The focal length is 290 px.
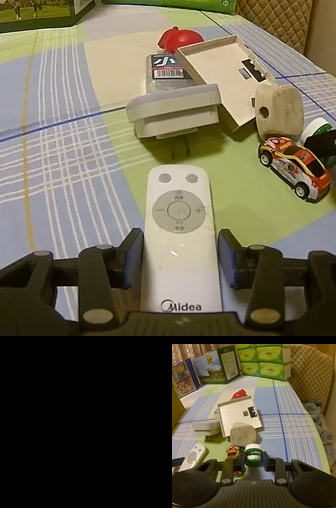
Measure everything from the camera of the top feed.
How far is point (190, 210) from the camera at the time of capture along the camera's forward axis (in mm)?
162

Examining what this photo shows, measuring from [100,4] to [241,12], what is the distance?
0.366 metres

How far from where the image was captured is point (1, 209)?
0.181m

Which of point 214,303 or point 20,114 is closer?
point 214,303

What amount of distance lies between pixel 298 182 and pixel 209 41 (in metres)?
0.152

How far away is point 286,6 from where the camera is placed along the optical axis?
66.5 centimetres

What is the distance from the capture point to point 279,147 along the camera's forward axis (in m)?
0.206

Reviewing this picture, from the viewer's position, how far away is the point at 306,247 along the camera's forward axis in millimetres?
166

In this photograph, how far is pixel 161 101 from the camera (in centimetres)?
18.3

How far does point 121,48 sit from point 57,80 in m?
0.102

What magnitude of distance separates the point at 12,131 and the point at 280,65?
327 millimetres

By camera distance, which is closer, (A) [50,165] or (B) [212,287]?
(B) [212,287]

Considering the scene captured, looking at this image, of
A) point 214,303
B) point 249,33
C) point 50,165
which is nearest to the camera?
point 214,303

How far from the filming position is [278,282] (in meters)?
0.073

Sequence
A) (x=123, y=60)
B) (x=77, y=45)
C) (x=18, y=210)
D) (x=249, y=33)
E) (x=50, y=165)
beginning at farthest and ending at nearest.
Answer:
(x=249, y=33) → (x=77, y=45) → (x=123, y=60) → (x=50, y=165) → (x=18, y=210)

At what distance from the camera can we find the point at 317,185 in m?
0.182

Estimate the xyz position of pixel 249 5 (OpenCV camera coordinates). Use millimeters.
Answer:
(208, -425, 636)

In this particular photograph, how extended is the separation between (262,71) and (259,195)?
0.142 m

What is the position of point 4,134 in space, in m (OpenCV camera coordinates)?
(-0.154, -0.030, 0.235)

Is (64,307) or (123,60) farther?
(123,60)

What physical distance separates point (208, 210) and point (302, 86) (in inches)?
9.25

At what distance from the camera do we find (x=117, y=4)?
49.2cm

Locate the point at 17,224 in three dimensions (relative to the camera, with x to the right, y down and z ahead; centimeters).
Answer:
(-10.4, 3.9, 17.4)
